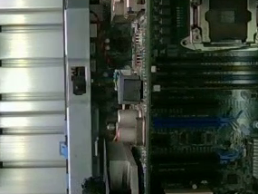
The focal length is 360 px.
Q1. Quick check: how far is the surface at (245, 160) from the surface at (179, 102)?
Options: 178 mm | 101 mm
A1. 101 mm

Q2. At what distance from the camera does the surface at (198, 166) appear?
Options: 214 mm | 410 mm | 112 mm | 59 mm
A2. 410 mm

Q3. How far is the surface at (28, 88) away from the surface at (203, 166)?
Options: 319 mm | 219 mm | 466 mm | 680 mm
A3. 219 mm

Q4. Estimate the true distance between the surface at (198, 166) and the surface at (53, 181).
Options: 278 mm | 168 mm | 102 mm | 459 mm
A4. 168 mm

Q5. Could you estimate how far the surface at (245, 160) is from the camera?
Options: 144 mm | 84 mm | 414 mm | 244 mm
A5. 414 mm

